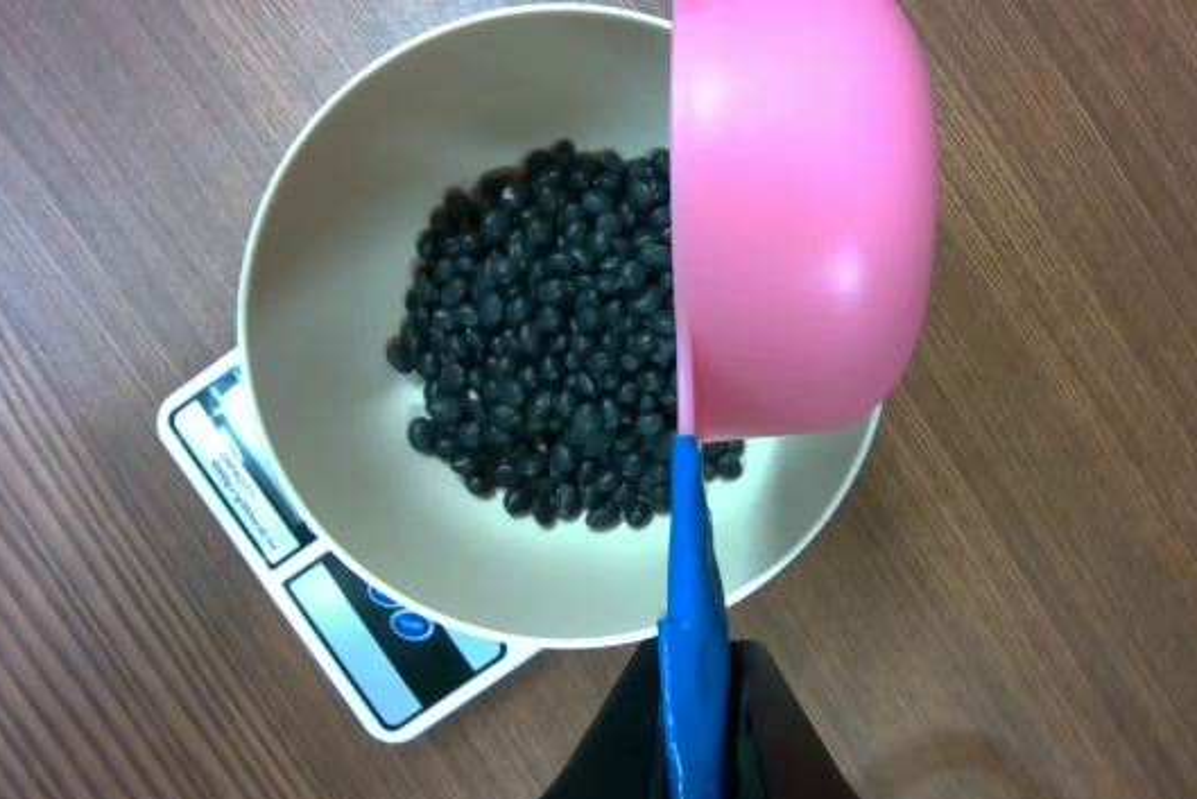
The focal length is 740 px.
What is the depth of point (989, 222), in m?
0.307
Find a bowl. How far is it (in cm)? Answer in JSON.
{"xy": [528, 75], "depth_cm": 21.3}
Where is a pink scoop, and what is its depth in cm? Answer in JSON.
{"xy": [806, 145], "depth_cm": 10.2}
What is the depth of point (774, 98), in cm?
10.2
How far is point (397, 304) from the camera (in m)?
0.238
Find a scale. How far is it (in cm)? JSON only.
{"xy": [408, 668], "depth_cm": 26.4}
